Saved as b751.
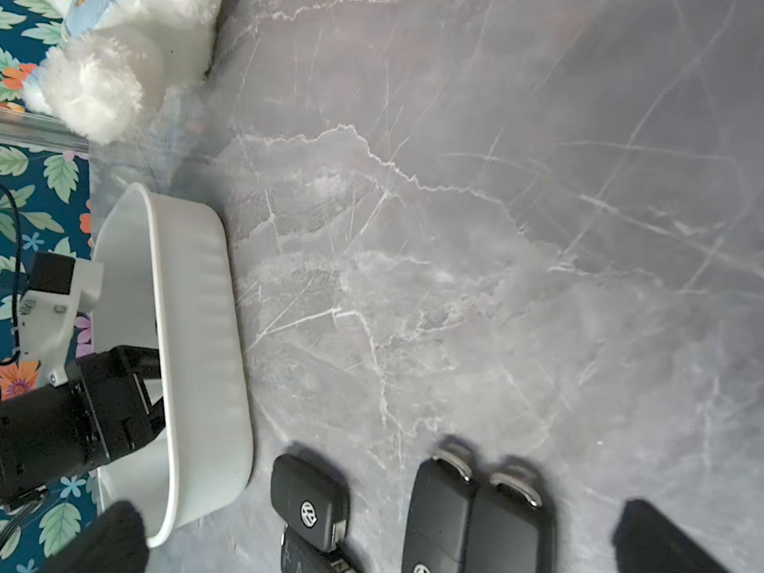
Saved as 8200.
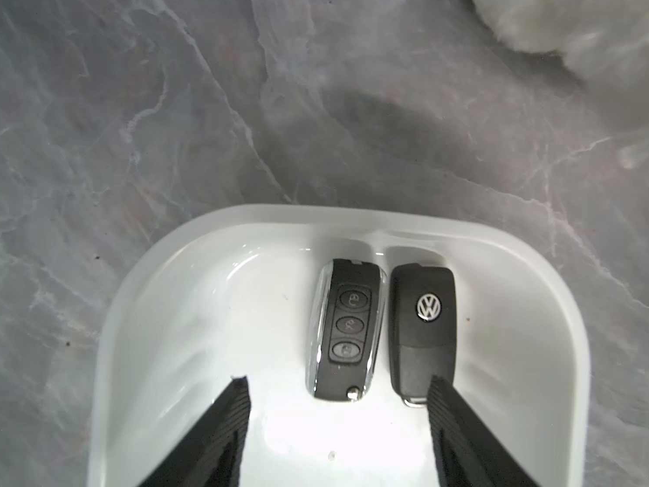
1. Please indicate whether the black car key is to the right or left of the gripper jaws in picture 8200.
right
